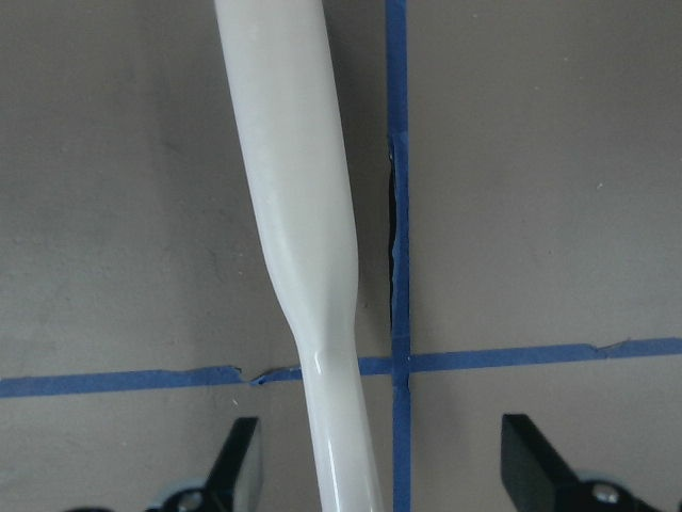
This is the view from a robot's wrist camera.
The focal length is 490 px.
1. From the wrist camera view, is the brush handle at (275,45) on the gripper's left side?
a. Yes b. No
a
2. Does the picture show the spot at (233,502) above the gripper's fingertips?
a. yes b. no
b
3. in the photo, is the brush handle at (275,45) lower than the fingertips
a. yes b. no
b
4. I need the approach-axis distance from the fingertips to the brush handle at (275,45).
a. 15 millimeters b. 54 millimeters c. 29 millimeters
c
